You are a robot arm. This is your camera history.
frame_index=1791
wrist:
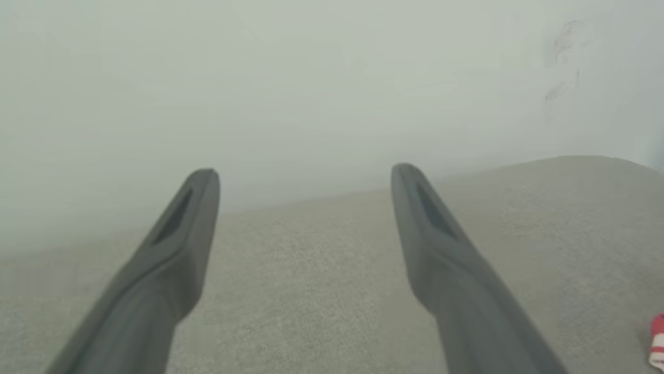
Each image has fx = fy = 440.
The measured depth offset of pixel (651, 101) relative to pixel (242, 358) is 64 centimetres.
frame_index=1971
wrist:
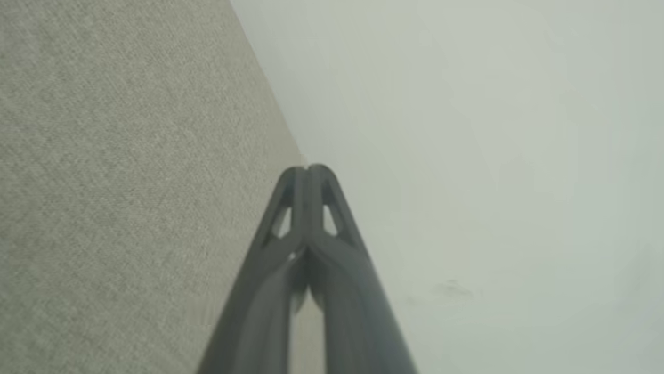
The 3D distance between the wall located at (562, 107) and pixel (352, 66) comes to 31 centimetres.
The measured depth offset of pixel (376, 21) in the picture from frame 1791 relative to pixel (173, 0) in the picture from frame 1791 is 11 centimetres.
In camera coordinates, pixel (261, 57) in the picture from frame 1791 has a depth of 50 centimetres.
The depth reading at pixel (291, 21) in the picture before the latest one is 50 centimetres.
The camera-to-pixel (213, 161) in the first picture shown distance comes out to 54 centimetres.
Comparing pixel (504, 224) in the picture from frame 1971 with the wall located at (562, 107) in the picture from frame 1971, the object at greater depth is pixel (504, 224) in the picture from frame 1971.
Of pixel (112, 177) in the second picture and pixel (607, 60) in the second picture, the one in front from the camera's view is pixel (112, 177) in the second picture.
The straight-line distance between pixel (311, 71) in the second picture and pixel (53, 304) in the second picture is 51 centimetres.
